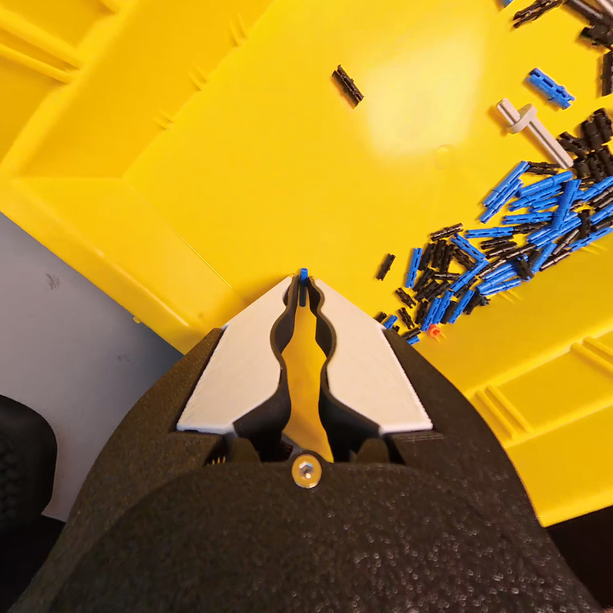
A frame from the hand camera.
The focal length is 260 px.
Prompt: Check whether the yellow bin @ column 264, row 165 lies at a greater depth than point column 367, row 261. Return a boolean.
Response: False

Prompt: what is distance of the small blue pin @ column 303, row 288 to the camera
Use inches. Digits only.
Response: 5.2

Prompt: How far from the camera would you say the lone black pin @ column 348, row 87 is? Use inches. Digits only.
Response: 4.3

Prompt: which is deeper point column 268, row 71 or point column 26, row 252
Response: point column 26, row 252

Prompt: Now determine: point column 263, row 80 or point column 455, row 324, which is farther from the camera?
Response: point column 455, row 324

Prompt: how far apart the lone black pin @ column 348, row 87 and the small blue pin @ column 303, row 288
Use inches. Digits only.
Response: 3.5

